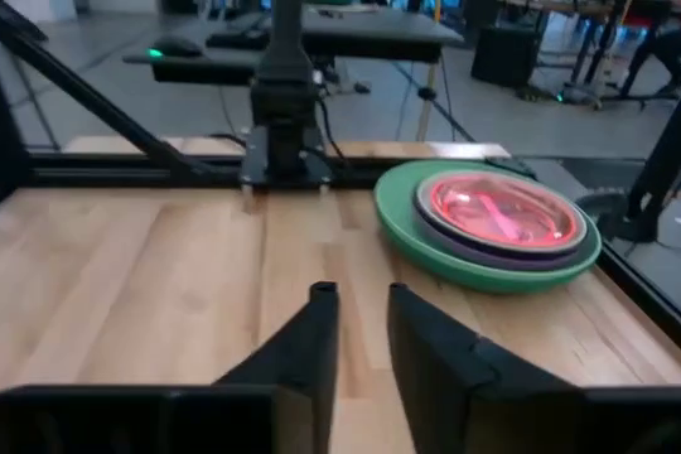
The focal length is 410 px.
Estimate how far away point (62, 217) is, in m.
0.491
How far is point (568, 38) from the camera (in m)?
4.597
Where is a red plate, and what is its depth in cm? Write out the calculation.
Location: (498, 207)
Opposite edges: (419, 188), (586, 234)
Apparent size = √((586 − 419)² + (234 − 188)²) = 173 px
Actual size ≈ 18.1 cm
Depth = focal length × actual size / apparent size = 410 × 18.1 / 173 = 42.9 cm
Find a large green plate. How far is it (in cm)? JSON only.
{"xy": [482, 273], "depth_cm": 38.0}
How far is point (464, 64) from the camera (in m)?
5.091
